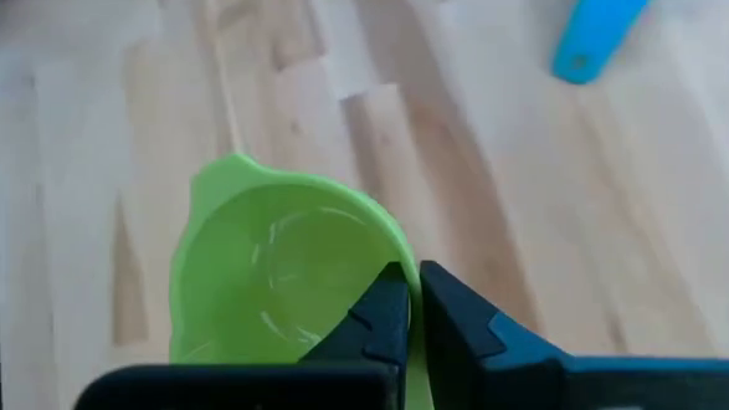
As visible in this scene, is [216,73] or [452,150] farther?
[216,73]

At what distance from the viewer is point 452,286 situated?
3.41 inches

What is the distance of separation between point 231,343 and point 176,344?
1.5 cm

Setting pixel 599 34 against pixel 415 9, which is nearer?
pixel 599 34

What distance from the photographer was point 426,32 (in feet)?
0.97

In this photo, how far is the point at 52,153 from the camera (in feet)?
1.15

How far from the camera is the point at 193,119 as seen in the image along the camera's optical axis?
0.33m

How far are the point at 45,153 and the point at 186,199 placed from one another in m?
0.15

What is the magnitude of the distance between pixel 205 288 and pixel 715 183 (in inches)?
11.40

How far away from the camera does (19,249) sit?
33.9 cm

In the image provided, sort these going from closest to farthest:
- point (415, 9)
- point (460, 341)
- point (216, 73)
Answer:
point (460, 341) < point (415, 9) < point (216, 73)

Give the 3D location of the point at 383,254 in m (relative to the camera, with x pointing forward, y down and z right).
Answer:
(0.117, 0.014, 0.006)

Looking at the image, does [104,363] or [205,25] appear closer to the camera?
[104,363]

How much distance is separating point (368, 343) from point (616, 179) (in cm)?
24.9

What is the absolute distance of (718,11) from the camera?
0.25 metres

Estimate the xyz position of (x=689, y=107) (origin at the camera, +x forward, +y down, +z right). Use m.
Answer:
(0.248, -0.062, 0.207)

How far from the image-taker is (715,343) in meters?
0.22

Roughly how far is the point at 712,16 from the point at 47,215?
516mm

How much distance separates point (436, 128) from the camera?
0.28 meters

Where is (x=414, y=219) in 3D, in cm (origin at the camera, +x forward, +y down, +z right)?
(27.4, 1.0, 3.4)

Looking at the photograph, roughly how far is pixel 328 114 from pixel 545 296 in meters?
0.20

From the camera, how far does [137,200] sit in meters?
0.32

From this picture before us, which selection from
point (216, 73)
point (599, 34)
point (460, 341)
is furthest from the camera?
point (216, 73)
